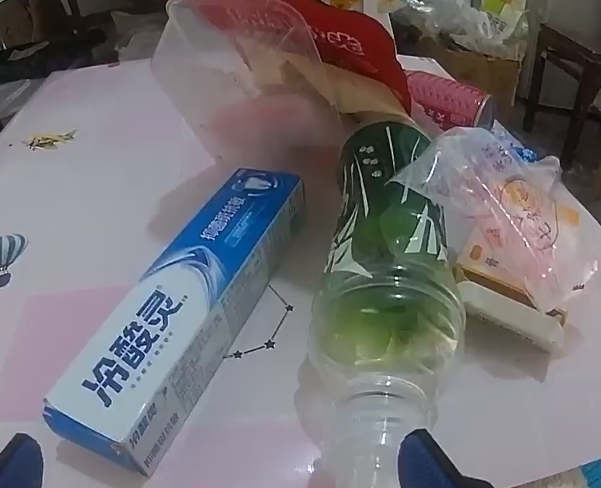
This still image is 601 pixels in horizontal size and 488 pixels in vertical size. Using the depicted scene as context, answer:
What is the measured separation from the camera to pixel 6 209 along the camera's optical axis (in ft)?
1.245

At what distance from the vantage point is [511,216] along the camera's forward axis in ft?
0.740

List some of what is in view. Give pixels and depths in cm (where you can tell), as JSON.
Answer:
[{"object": "clear tub", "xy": [233, 64]}, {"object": "blue toothpaste box", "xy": [179, 320], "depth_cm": 19.7}, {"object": "pink table", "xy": [89, 200], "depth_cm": 38.4}, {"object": "empty green-labelled plastic bottle", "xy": [387, 288], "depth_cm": 19.2}, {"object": "red packet", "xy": [335, 34], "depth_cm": 23.0}, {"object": "clear plastic bag", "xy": [503, 200]}]

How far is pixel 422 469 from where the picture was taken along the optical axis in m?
0.093

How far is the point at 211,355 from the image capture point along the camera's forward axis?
208 mm

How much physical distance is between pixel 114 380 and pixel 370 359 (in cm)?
11.1

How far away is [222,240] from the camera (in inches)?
9.45

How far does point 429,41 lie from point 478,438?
1.639 m

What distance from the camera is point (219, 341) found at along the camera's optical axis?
0.214 m

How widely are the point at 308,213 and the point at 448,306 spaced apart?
13.5 centimetres

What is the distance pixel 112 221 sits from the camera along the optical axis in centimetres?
35.8

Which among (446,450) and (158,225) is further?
(158,225)

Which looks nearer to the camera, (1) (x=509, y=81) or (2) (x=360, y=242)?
(2) (x=360, y=242)

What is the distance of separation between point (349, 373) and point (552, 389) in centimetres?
14.6

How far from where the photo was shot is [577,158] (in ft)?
4.721

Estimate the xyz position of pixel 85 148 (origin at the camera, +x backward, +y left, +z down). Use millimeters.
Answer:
(-467, 241, -118)

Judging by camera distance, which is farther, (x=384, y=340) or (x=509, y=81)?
(x=509, y=81)

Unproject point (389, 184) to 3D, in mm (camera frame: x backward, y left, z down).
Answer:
(-237, -48, -32)
